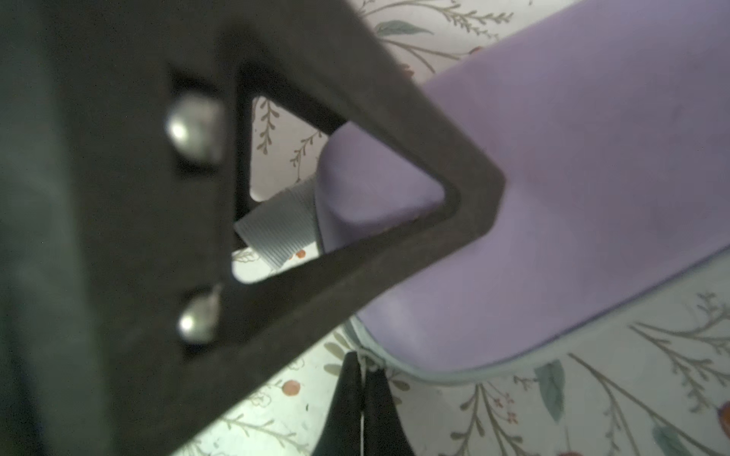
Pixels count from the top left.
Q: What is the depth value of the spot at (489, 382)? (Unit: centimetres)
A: The spot at (489, 382) is at a depth of 9.5 cm.
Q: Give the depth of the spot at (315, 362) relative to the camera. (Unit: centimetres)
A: In this image, the depth of the spot at (315, 362) is roughly 10.8 cm.
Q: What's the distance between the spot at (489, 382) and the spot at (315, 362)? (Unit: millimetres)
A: Straight-line distance, the spot at (489, 382) to the spot at (315, 362): 69 mm.
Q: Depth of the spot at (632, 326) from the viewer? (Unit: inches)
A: The spot at (632, 326) lies at roughly 3.6 in from the camera.
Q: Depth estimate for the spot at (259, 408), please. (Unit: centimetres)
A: The camera is separated from the spot at (259, 408) by 10.8 cm.
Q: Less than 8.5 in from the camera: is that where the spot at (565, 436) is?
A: yes
